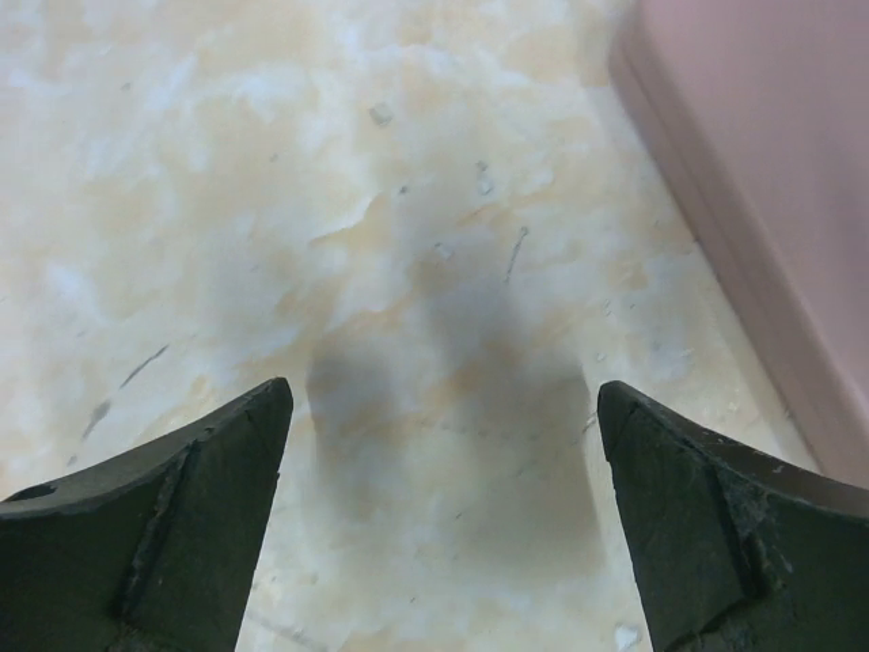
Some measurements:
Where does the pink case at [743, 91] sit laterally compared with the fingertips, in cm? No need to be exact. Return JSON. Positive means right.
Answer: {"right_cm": 7}
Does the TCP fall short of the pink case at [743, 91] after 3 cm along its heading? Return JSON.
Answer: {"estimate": true}
